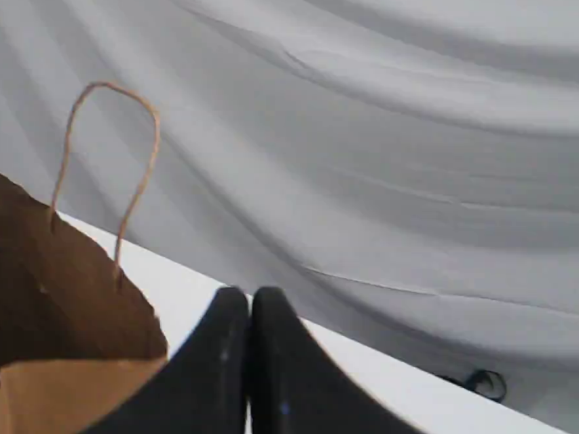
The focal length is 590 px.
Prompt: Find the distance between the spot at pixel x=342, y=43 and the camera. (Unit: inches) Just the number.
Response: 19.5

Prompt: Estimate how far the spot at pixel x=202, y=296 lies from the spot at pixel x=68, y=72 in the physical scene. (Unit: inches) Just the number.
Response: 10.9

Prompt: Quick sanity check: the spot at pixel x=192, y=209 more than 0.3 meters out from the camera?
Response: Yes

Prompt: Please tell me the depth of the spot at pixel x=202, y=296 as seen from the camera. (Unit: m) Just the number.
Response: 0.625

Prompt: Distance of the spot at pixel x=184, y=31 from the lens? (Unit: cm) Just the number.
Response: 54.4

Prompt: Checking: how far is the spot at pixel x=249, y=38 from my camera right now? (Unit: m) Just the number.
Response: 0.520

